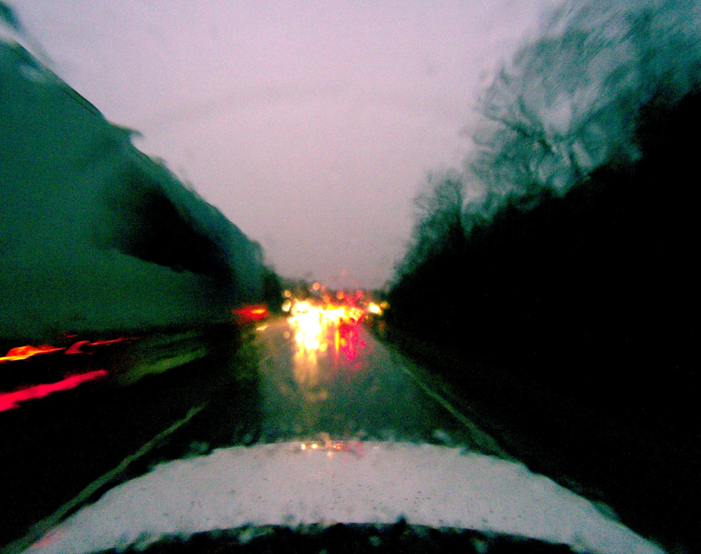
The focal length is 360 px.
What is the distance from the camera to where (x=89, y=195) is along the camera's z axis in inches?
167

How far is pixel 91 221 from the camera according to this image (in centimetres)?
425

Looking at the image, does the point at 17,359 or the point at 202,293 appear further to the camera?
the point at 202,293

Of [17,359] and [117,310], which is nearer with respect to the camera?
[17,359]

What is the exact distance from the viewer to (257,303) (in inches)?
531

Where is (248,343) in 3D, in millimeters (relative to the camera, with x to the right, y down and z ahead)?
(-3640, 2350, 12277)

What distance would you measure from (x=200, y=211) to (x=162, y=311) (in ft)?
9.28

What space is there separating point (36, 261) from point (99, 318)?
112 cm

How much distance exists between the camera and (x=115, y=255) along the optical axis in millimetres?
4740

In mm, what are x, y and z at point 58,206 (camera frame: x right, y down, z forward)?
(-3161, -739, 3747)

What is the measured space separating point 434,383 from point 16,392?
6574 mm

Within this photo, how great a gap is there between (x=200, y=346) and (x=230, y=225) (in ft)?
12.3

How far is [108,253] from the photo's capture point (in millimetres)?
4551

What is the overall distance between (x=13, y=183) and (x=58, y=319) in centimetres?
138

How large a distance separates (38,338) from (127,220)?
2.18 meters

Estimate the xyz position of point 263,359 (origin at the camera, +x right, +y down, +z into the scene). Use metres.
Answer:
(-2.56, 2.37, 10.12)

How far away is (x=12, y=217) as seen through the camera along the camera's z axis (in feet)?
10.5

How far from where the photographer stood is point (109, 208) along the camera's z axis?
4.63 m

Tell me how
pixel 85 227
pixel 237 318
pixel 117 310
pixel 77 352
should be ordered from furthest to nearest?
1. pixel 237 318
2. pixel 117 310
3. pixel 85 227
4. pixel 77 352

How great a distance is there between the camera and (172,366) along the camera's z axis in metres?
6.45

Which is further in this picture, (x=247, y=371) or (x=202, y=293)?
(x=247, y=371)

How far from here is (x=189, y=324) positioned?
23.3ft

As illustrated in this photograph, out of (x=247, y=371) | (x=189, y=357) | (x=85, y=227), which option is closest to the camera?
(x=85, y=227)
